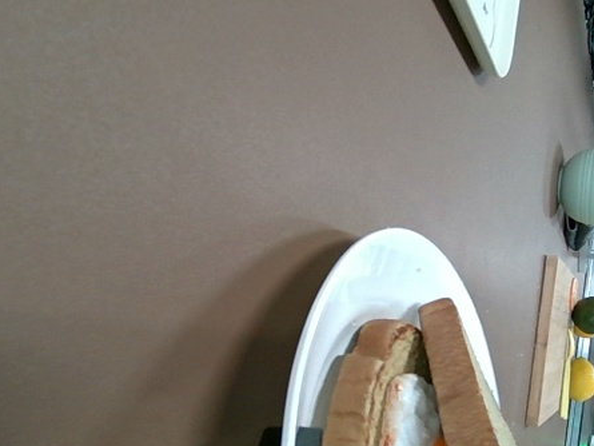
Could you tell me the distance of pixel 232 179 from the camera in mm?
163

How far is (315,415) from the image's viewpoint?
0.165 m

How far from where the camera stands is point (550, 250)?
0.737 meters

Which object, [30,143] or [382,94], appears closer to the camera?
[30,143]

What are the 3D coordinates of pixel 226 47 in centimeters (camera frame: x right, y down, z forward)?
(-2.1, -5.2, 15.8)

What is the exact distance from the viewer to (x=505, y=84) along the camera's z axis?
17.61 inches

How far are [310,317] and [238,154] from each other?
0.181 ft

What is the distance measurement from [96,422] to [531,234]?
583 millimetres

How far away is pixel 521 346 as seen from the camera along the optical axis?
0.602 meters

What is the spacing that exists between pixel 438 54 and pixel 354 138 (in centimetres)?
11.7

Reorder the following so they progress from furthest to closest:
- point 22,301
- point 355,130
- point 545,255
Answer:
point 545,255, point 355,130, point 22,301

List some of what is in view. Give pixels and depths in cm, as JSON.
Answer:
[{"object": "plate", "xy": [357, 287], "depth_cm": 19.7}, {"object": "top slice", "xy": [485, 443], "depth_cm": 17.1}]

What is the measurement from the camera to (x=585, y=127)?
3.255ft

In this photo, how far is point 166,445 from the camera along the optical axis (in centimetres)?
14.3

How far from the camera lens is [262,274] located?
177 millimetres

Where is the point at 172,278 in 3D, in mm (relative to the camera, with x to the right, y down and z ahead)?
(-34, 15, 144)

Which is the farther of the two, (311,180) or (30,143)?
(311,180)

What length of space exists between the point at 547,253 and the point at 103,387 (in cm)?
71.5
